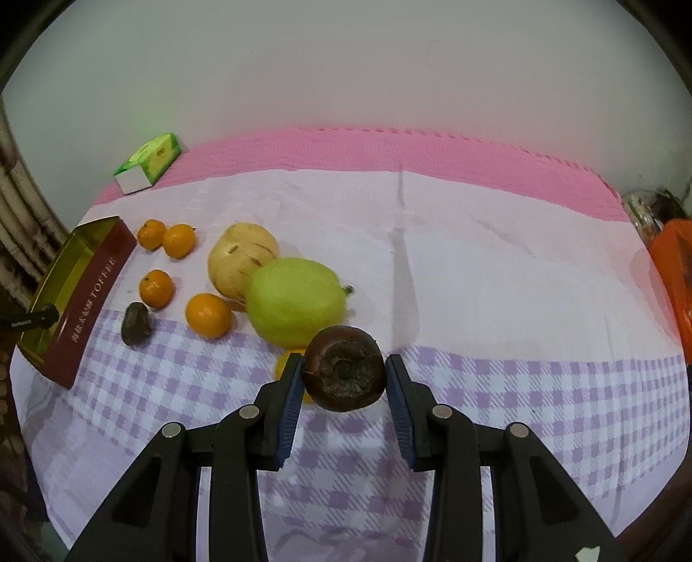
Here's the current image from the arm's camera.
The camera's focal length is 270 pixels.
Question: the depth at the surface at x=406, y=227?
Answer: Roughly 261 mm.

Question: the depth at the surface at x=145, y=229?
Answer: Roughly 256 mm.

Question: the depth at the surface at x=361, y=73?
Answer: Roughly 323 mm.

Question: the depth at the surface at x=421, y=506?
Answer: Roughly 125 mm.

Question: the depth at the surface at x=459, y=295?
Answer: Roughly 214 mm.

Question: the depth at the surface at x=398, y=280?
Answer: Roughly 226 mm.

